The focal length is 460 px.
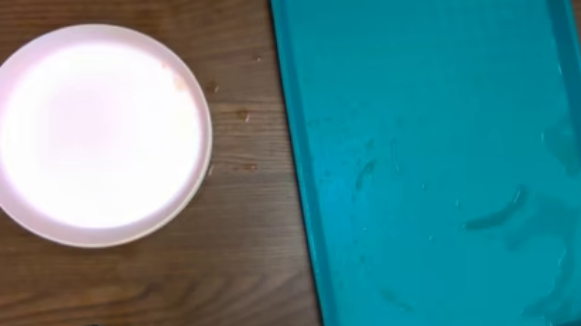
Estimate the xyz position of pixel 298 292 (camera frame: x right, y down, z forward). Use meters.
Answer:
(0.008, 0.118, 0.411)

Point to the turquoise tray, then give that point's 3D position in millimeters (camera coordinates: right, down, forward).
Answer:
[444, 144], at (151, -18, 438)

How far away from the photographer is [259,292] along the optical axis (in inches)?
16.12

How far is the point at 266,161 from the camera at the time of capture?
0.428 metres

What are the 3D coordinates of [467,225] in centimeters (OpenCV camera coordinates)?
(17.1, 6.0, 42.6)

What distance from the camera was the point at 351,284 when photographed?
412 mm

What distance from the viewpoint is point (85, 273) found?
1.327ft

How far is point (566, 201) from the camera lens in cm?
43.5

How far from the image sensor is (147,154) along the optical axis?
16.30 inches

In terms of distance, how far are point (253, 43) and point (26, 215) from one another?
24.5cm

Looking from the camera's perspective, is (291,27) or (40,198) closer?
(40,198)

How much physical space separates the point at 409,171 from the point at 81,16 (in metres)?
0.332

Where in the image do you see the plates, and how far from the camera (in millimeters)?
(94, 134), 414 millimeters

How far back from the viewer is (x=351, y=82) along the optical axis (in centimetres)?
44.2

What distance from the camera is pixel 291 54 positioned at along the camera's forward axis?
0.440 m

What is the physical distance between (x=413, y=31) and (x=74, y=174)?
1.114 ft

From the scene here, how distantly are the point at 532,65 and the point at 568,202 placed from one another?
5.71 inches
